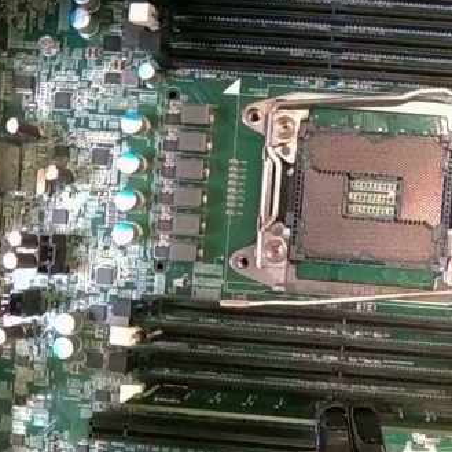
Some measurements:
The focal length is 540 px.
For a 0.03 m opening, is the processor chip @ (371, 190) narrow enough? No.
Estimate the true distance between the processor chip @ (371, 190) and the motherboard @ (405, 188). 0.013 m.
